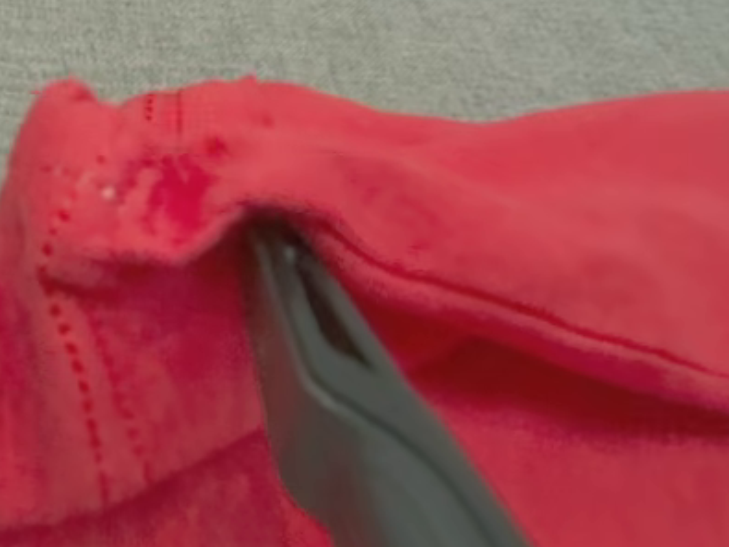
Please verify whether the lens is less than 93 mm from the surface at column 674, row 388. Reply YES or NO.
NO
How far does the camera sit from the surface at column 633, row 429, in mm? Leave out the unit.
169
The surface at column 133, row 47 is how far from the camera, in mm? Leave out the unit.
163
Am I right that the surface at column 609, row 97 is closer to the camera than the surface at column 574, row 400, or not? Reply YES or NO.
NO
